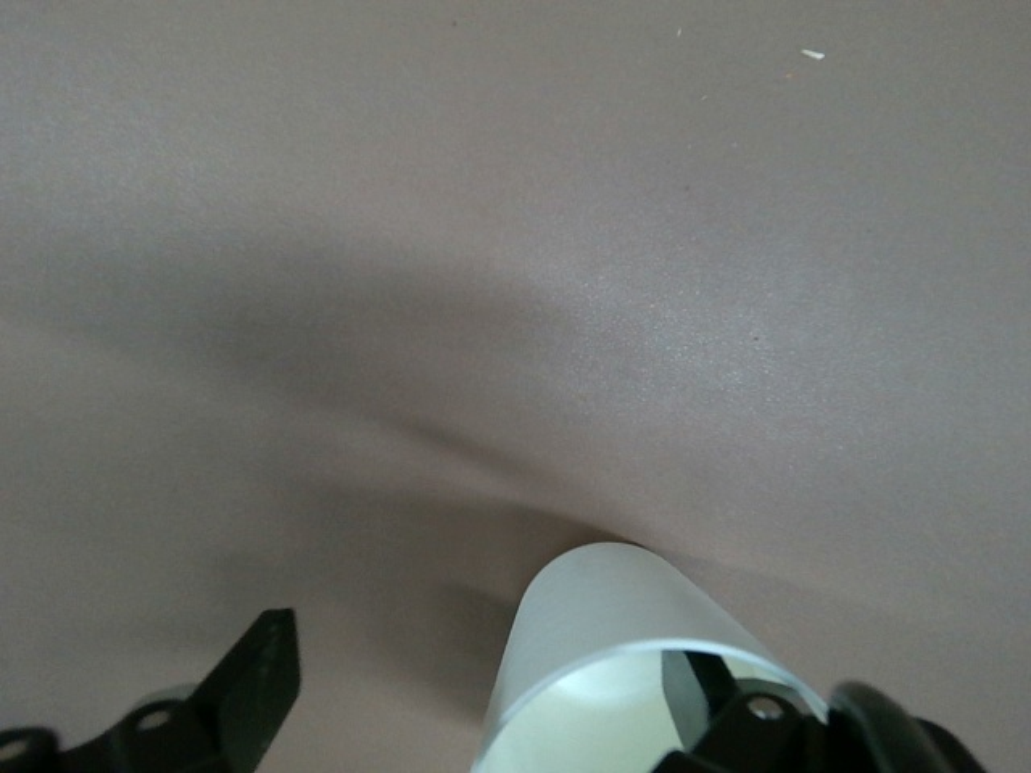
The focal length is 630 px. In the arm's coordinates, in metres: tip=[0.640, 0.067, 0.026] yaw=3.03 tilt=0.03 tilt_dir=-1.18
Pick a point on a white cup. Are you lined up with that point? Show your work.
White cup: at (577, 701)
Going straight down, the gripper lands at: (484, 572)
Offset right in the picture ≈ 0.029 m
Offset up in the picture ≈ -0.040 m
Picture right, in the arm's axes = (cos(yaw), sin(yaw)) = (cos(3.03), sin(3.03)) = (-0.994, 0.111)
Picture up, in the arm's axes = (-sin(yaw), cos(yaw)) = (-0.111, -0.994)
Move = offset right · picture right + offset up · picture up = 0.029 · (-0.994, 0.111) + (-0.040) · (-0.111, -0.994) = (-0.024, 0.043) m
New position = tip + move = (0.640, 0.067) + (-0.024, 0.043) = (0.616, 0.110) m
Distance to move = √((-0.024)² + 0.043²) = 0.049 m
Lined up (within 0.02 m)? 0.049 ≥ 0.02, so no
